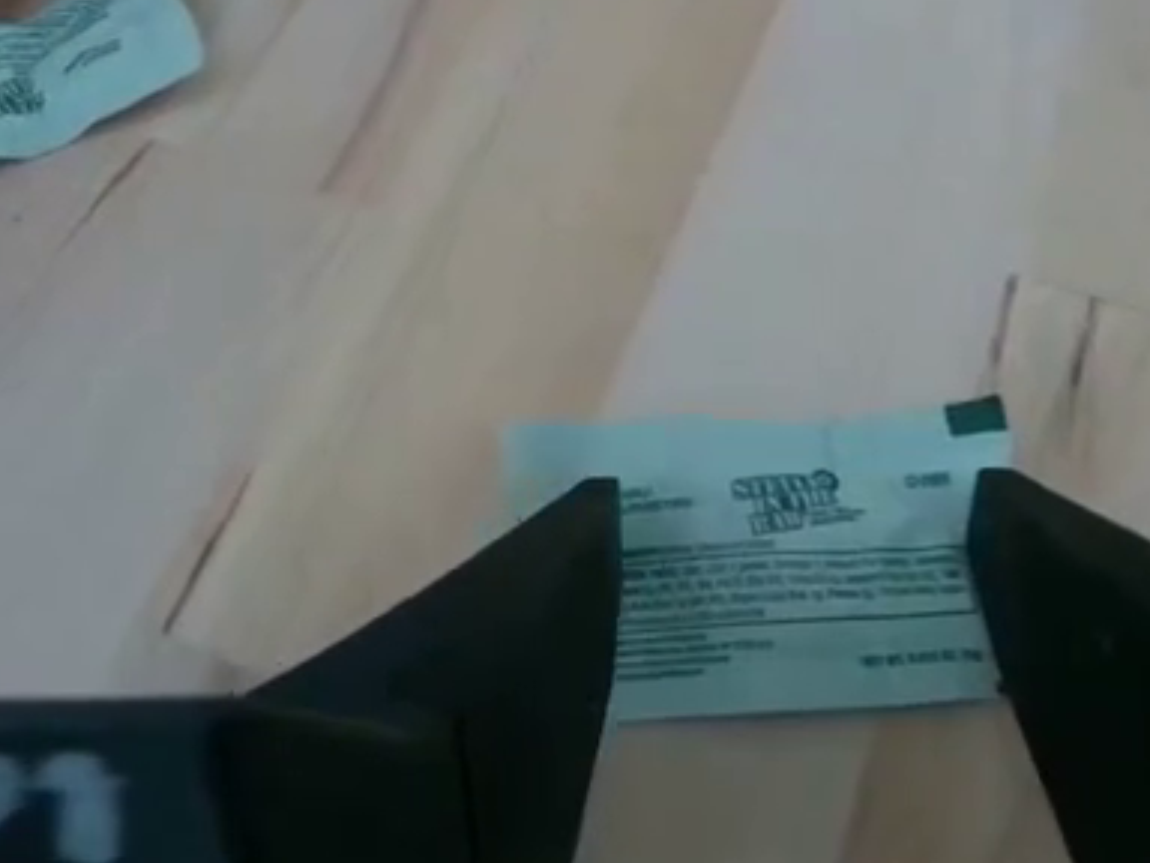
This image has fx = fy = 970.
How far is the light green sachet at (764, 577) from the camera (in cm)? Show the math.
True span ≈ 2.8 cm
Edge pixels: (755, 425), (772, 712)
Span in the image = √((772 − 755)² + (712 − 425)²) = 288 px
Depth = focal length × true span / span in the image = 970 × 2.8 / 288 = 9.4 cm
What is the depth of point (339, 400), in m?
0.104
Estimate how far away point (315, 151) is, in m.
0.121
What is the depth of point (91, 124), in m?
0.126
